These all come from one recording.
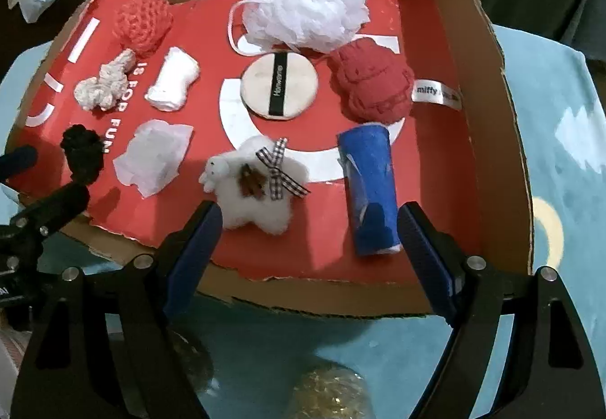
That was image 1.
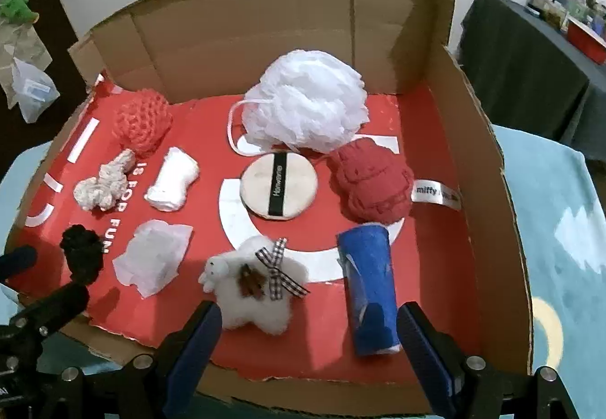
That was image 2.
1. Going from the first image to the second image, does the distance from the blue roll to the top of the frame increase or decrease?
Increase.
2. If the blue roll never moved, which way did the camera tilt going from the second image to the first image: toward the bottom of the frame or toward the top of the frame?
Toward the bottom of the frame.
